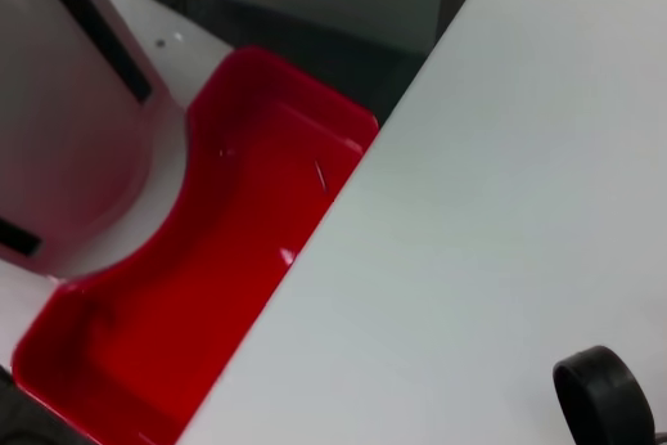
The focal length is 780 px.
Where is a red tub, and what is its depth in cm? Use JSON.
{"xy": [181, 319], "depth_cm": 73.6}
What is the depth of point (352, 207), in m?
0.247
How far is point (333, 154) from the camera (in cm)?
77.4
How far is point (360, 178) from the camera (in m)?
0.249
